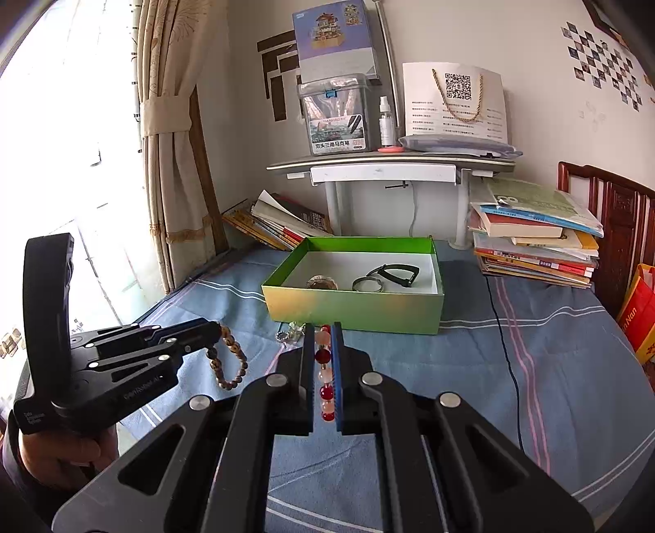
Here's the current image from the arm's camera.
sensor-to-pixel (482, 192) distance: 41.9 cm
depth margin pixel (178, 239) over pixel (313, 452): 31.7 cm
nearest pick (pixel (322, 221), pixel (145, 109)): pixel (145, 109)
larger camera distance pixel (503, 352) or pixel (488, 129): pixel (488, 129)
